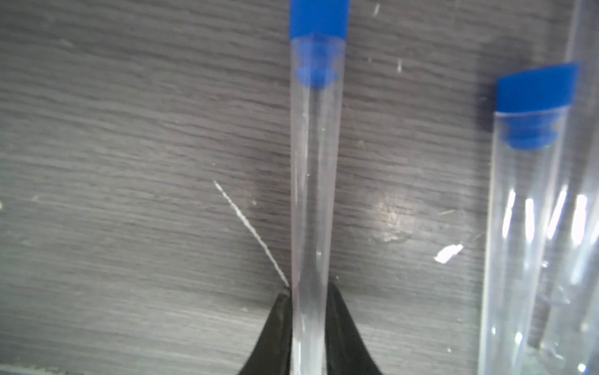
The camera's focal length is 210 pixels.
Right now, the blue stopper at pixel (x=533, y=91) is 10cm from the gripper tips.
